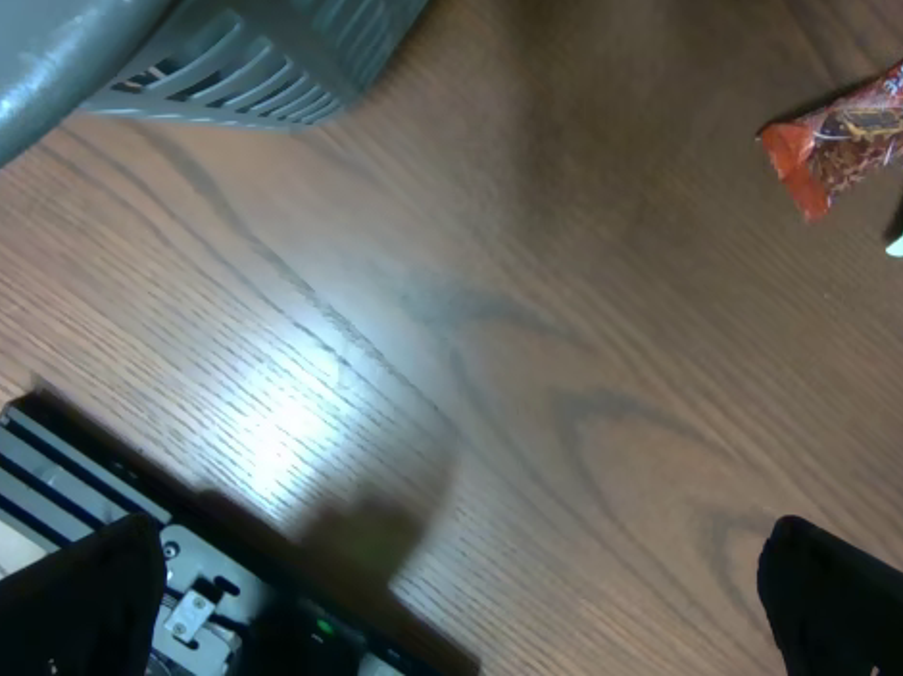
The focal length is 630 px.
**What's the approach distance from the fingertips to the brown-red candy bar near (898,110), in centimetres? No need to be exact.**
24 cm

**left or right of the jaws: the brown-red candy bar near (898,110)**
Right

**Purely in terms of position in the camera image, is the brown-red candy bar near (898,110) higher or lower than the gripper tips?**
Higher

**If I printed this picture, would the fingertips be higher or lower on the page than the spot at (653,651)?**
Higher

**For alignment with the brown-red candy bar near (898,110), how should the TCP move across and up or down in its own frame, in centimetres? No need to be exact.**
Right 21 cm and up 4 cm

